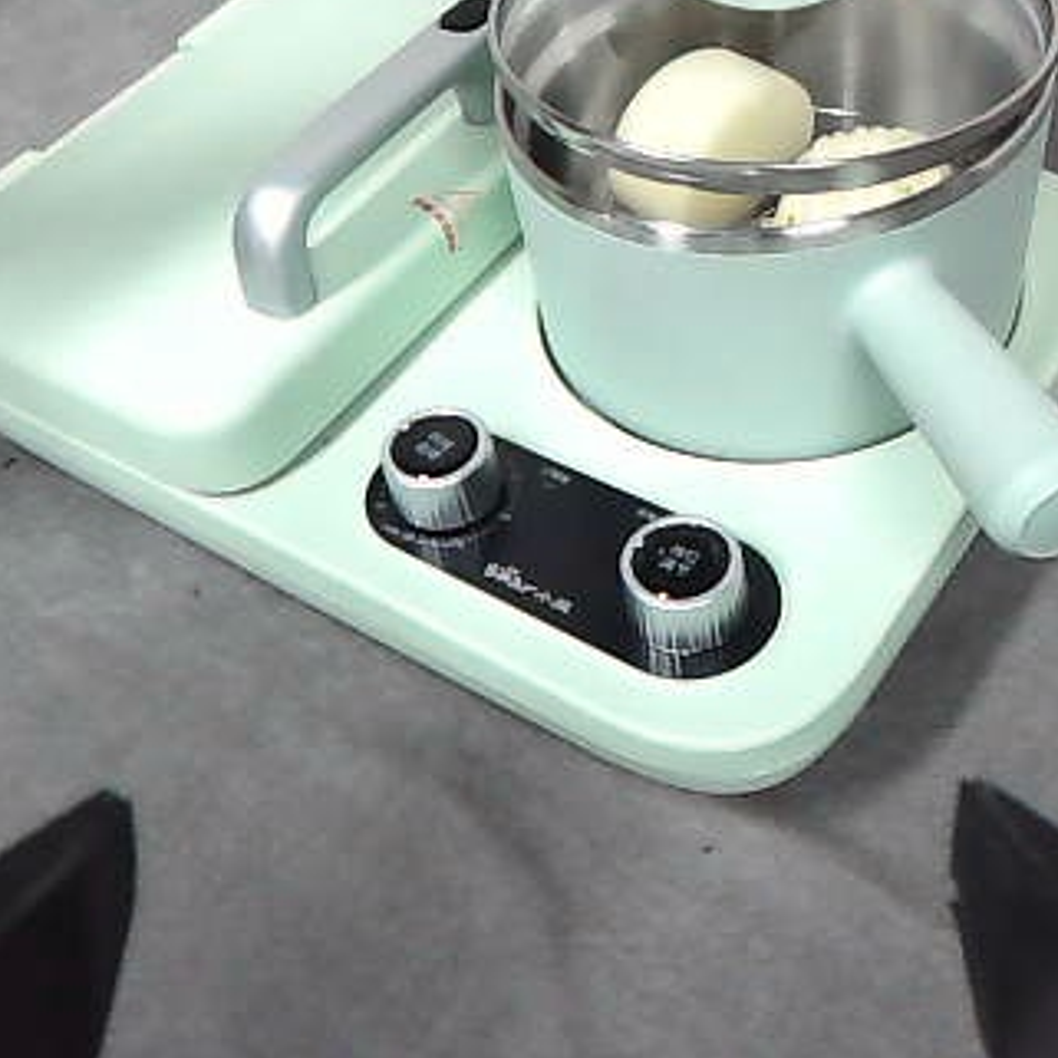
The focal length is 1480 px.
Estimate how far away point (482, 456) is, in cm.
42.7
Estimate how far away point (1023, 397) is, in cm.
35.1
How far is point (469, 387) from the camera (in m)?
0.473
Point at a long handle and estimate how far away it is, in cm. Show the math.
Location: (1026, 466)
Opposite edges: (935, 450), (1018, 370)
Span in the image = √((1018 - 935)² + (450 - 370)²) = 115 px
True span ≈ 2.7 cm
Depth = focal length × true span / span in the image = 1480 × 2.7 / 115 = 34.7 cm
